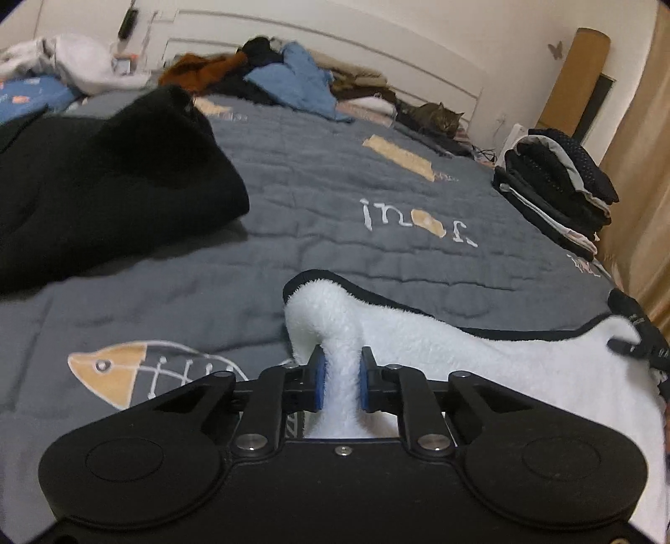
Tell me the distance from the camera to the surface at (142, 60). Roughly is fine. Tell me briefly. About 108cm.
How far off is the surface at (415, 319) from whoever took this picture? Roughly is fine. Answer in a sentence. I'd estimate 19cm.
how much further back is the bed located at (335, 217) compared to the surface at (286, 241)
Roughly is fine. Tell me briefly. About 7cm.
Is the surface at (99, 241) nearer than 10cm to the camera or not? No.
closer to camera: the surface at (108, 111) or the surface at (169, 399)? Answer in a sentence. Pretty sure it's the surface at (169, 399).
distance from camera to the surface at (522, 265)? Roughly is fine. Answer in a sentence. It's 45cm away.
